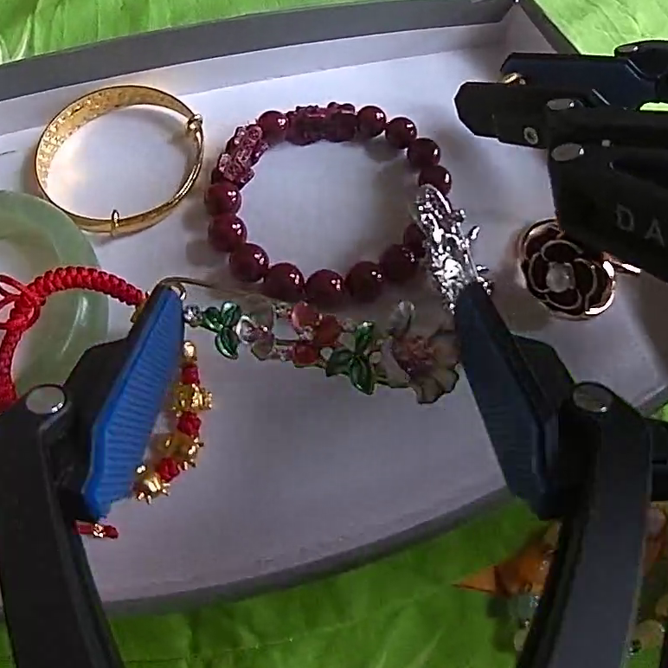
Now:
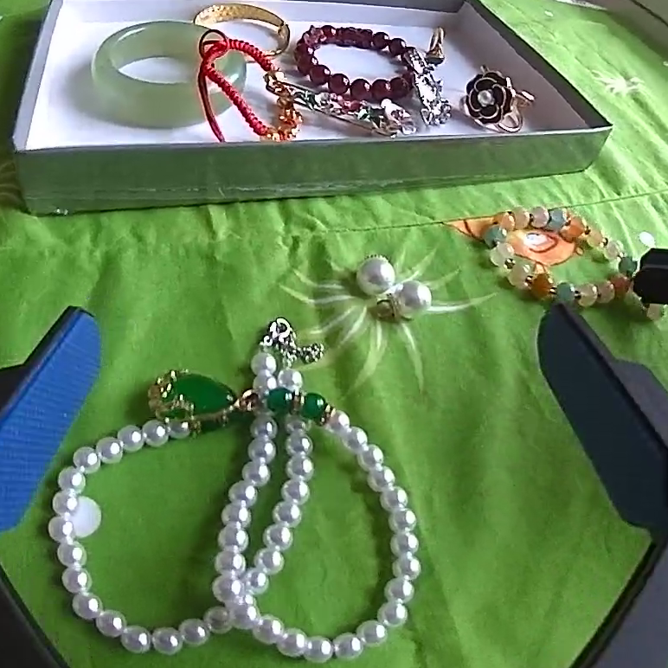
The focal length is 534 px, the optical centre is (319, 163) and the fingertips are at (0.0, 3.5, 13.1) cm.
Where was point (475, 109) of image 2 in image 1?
[542, 290]
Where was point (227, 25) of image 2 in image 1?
[98, 133]
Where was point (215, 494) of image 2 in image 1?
out of view
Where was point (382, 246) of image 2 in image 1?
[348, 652]
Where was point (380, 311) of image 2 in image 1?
out of view
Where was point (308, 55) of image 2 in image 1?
[228, 209]
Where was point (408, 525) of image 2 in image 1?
out of view
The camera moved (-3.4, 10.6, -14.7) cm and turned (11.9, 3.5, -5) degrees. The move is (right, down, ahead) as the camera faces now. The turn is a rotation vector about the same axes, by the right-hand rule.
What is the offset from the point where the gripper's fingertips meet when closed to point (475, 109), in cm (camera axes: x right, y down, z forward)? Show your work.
Same point in image 1: (542, 290)
Lens distortion: large, but it has little effect on this depth
Corrected for the turn = (542, 290) rotated by (-11.9, -3.5, 5) degrees = (503, 430)
Shift in y = 430 − 109 = 321 px
Pixels from centre = 430 − 163 = 267 px
Depth = (focal length × move down − pixels from centre × move ahead) / shift = (534 × 10.6 − 267 × (-14.7)) / 321 = (5660.4 − (-3924.9)) / 321 = 9585.3 / 321 = 29.9 cm
Right of the camera ≈ 9.0 cm
Down from the camera ≈ -3.1 cm
From the fingertips = (right, down, depth) − fingertips = (9.0, -3.1, 29.9) − (0.0, 3.5, 13.1) = (9.0, -6.6, 16.8) cm
If I closed now, would that point be between the fingertips? no
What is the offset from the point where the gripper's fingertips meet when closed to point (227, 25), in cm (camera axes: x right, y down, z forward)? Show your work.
Same point in image 1: (98, 133)
Lens distortion: large, but it has little effect on this depth
Corrected for the turn = (98, 133) rotated by (-11.9, -3.5, 5) degrees = (56, 224)
Shift in y = 224 − 25 = 199 px
Pixels from centre = 224 − 163 = 61 px
Depth = (focal length × move down − pixels from centre × move ahead) / shift = (534 × 10.6 − 61 × (-14.7)) / 199 = (5660.4 − (-896.7)) / 199 = 6557.1 / 199 = 33.0 cm
Right of the camera ≈ -5.9 cm
Down from the camera ≈ -8.8 cm
From the fingertips = (right, down, depth) − fingertips = (-5.9, -8.8, 33.0) − (0.0, 3.5, 13.1) = (-5.9, -12.3, 19.9) cm
If I closed now, would that point be between the fingertips? no
